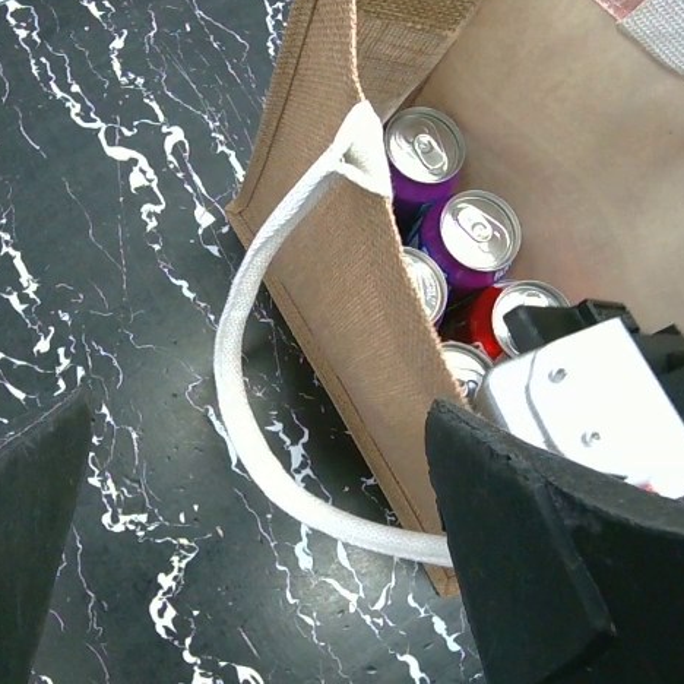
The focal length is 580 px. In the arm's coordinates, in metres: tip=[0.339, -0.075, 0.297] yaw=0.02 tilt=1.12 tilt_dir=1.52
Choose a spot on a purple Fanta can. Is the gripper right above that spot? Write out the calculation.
Purple Fanta can: at (471, 231)
Where the gripper would land: (206, 456)
Offset right in the image ≈ 0.156 m
Offset up in the image ≈ 0.134 m
Image right, in the arm's axes = (cos(yaw), sin(yaw)) = (cos(0.02), sin(0.02)) = (1.000, 0.020)
Image up, in the arm's axes = (-sin(yaw), cos(yaw)) = (-0.020, 1.000)
Move = offset right · image right + offset up · image up = 0.156 · (1.000, 0.020) + 0.134 · (-0.020, 1.000) = (0.153, 0.137) m
New position = tip + move = (0.339, -0.075) + (0.153, 0.137) = (0.492, 0.062) m
Length of the move = √(0.153² + 0.137²) = 0.205 m
Lined up (within 0.02 m)? 0.205 ≥ 0.02, so no
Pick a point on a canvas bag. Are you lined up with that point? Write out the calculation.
Canvas bag: at (591, 136)
Where the gripper would land: (206, 456)
Offset right in the image ≈ 0.201 m
Offset up in the image ≈ 0.170 m
Image right, in the arm's axes = (cos(yaw), sin(yaw)) = (cos(0.02), sin(0.02)) = (1.000, 0.020)
Image up, in the arm's axes = (-sin(yaw), cos(yaw)) = (-0.020, 1.000)
Move = offset right · image right + offset up · image up = 0.201 · (1.000, 0.020) + 0.170 · (-0.020, 1.000) = (0.198, 0.174) m
New position = tip + move = (0.339, -0.075) + (0.198, 0.174) = (0.537, 0.099) m
Length of the move = √(0.198² + 0.174²) = 0.264 m
Lined up (within 0.02 m)? 0.264 ≥ 0.02, so no
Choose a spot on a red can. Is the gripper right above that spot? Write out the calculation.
Red can: at (474, 322)
Where the gripper would land: (206, 456)
Offset right in the image ≈ 0.161 m
Offset up in the image ≈ 0.080 m
Image right, in the arm's axes = (cos(yaw), sin(yaw)) = (cos(0.02), sin(0.02)) = (1.000, 0.020)
Image up, in the arm's axes = (-sin(yaw), cos(yaw)) = (-0.020, 1.000)
Move = offset right · image right + offset up · image up = 0.161 · (1.000, 0.020) + 0.080 · (-0.020, 1.000) = (0.159, 0.083) m
New position = tip + move = (0.339, -0.075) + (0.159, 0.083) = (0.498, 0.008) m
Length of the move = √(0.159² + 0.083²) = 0.179 m
Lined up (within 0.02 m)? 0.179 ≥ 0.02, so no
